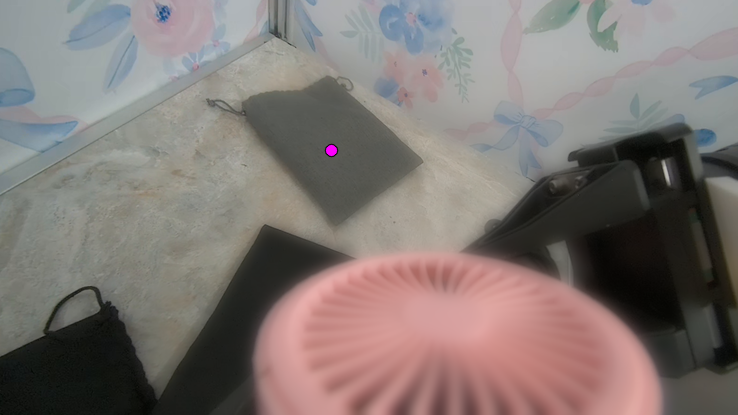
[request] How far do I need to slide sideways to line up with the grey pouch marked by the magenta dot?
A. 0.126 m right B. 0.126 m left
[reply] B. 0.126 m left
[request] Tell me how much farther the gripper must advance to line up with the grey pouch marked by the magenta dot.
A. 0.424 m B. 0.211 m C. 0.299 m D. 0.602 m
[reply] A. 0.424 m
